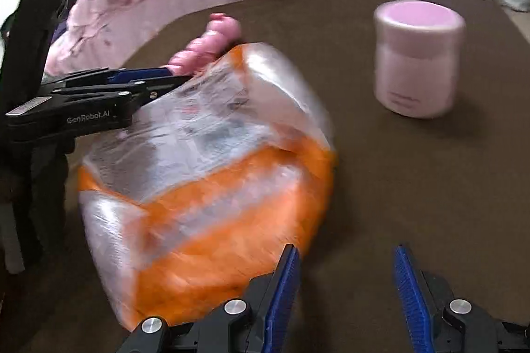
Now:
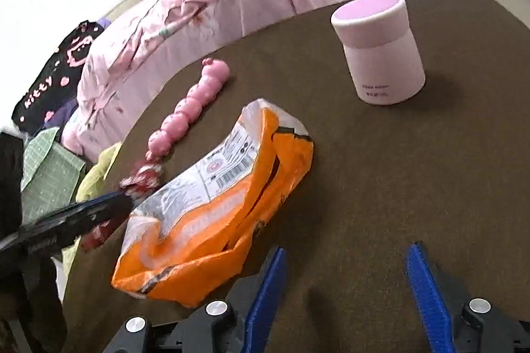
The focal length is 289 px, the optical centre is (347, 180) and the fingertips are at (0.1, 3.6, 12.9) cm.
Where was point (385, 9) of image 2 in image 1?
[436, 22]
